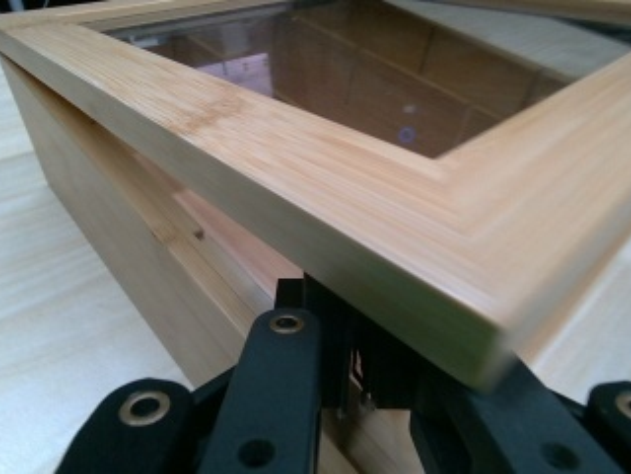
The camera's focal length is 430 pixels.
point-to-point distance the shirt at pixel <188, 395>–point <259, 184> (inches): not found
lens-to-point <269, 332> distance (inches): 2.8
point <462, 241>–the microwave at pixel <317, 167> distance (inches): microwave not visible
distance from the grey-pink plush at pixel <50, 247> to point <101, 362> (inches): not found
